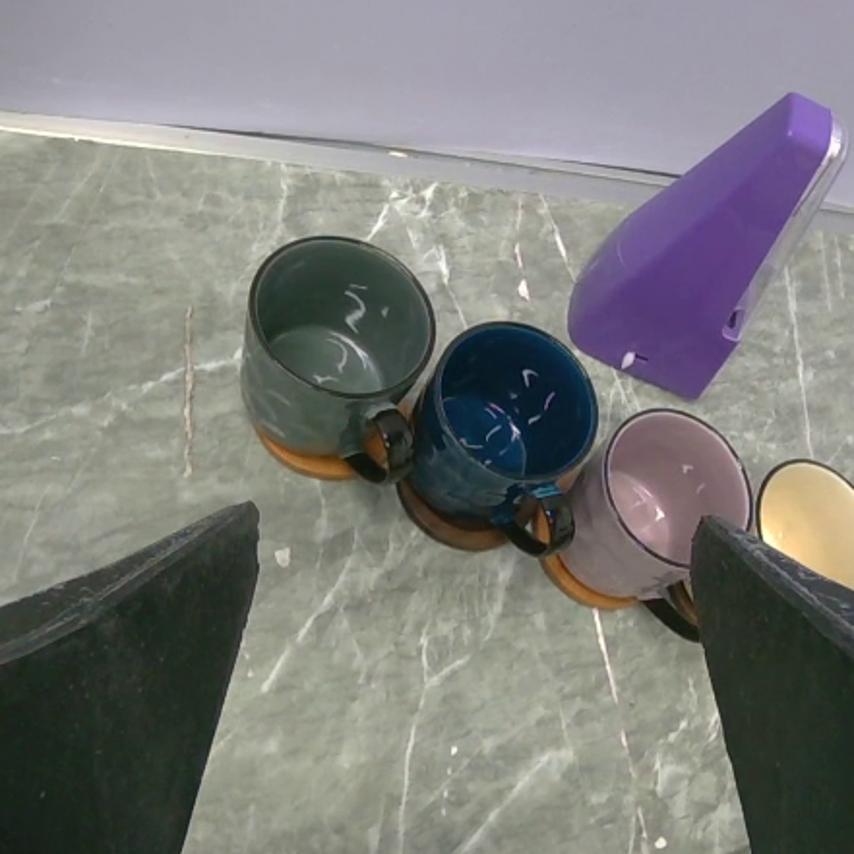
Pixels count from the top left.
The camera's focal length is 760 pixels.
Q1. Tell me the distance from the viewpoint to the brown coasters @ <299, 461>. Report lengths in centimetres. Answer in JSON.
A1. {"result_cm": 41.8}

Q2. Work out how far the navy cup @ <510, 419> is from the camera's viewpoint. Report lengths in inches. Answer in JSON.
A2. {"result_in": 17.6}

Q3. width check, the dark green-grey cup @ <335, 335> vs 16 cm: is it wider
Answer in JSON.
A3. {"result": false}

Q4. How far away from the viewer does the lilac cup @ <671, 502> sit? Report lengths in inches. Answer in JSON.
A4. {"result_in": 17.9}

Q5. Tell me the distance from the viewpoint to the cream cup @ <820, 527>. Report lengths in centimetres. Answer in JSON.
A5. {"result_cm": 45.5}

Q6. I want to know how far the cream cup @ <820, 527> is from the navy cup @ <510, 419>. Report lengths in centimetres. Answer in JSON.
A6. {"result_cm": 19.8}

